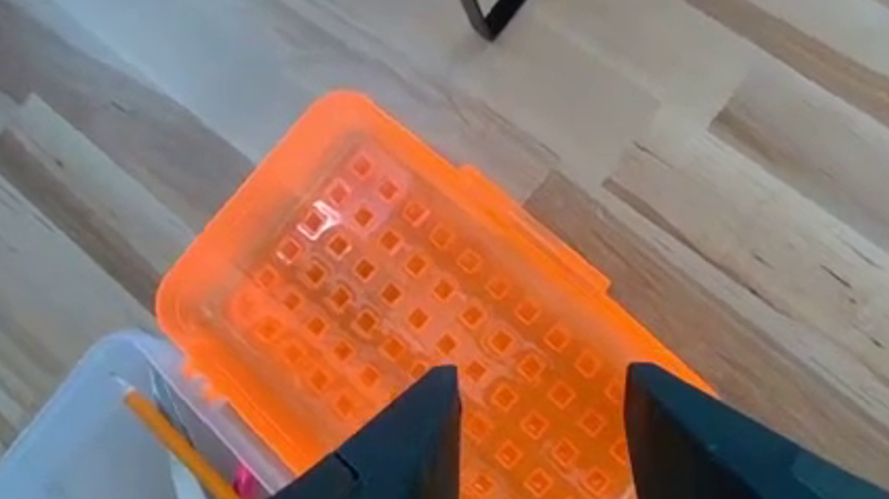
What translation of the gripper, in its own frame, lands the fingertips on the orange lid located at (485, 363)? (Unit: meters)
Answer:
left 0.011 meters; down 0.083 meters; forward 0.168 meters
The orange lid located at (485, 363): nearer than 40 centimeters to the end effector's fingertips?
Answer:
yes
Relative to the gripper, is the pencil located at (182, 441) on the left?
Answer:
yes
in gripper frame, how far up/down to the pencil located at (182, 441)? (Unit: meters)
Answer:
down 0.115 meters
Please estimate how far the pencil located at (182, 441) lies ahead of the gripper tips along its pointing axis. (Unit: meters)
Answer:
0.156 meters
